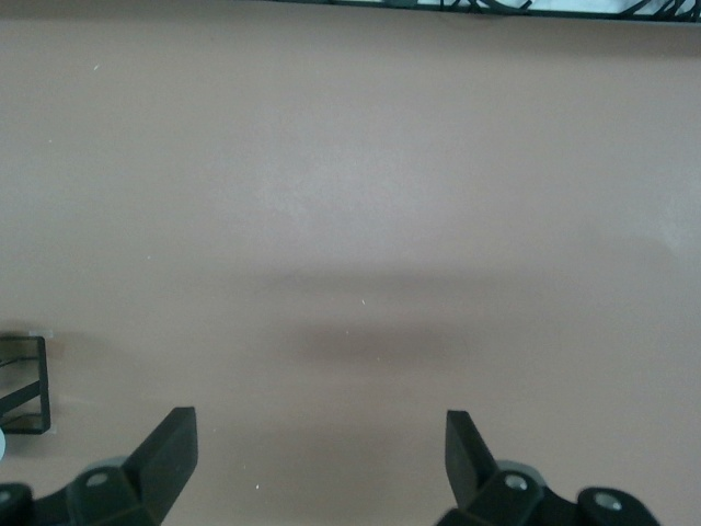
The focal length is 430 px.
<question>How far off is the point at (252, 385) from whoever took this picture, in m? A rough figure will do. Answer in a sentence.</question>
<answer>The range from the camera to the point at (252, 385) is 0.57 metres.</answer>
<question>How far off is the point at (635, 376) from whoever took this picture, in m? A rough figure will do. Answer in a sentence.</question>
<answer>The range from the camera to the point at (635, 376) is 0.57 metres.</answer>
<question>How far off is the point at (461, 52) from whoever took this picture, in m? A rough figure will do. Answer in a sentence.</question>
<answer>The range from the camera to the point at (461, 52) is 0.53 metres.</answer>
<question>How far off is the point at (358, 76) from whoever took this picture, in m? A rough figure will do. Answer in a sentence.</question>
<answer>The range from the camera to the point at (358, 76) is 0.53 metres.</answer>
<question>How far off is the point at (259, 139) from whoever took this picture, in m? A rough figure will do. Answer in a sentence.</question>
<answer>The range from the camera to the point at (259, 139) is 0.54 metres.</answer>
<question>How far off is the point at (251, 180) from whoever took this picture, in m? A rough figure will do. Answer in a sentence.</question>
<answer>The range from the camera to the point at (251, 180) is 0.55 metres.</answer>
